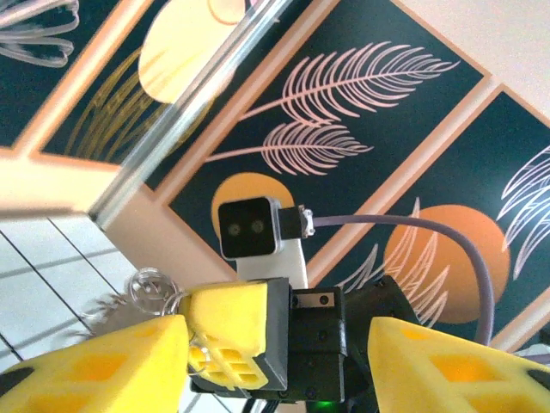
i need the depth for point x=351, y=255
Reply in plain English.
Point x=351, y=255 sits about 27.0 inches away.
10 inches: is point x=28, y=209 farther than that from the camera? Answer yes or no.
Yes
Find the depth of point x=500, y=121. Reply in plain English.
Looks like 24.7 inches.
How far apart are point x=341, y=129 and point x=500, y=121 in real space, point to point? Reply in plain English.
Around 11.5 inches, point to point.
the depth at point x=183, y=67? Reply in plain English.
Approximately 25.4 inches.
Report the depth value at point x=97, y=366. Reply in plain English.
The camera is 2.8 inches from point x=97, y=366.
